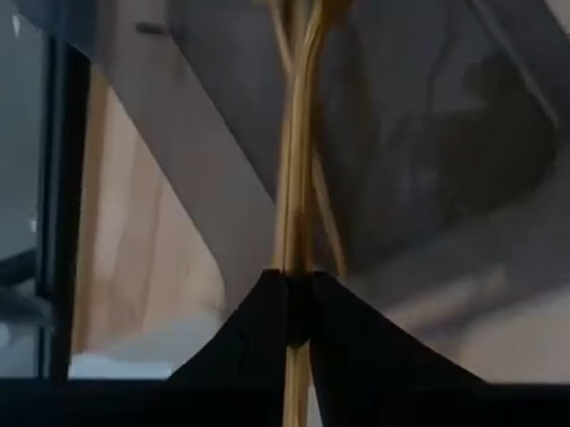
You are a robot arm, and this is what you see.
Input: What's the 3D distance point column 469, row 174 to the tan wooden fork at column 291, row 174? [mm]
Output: It comes to 117 millimeters.
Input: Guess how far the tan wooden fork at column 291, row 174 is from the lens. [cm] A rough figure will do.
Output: It's about 10 centimeters away.
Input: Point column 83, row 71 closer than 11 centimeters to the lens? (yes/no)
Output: No
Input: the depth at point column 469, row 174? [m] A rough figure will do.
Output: About 0.19 meters from the camera.
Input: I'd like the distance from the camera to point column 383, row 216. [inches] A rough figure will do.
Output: It's roughly 8 inches from the lens.
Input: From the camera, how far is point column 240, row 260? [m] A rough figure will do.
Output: It's roughly 0.25 meters from the lens.
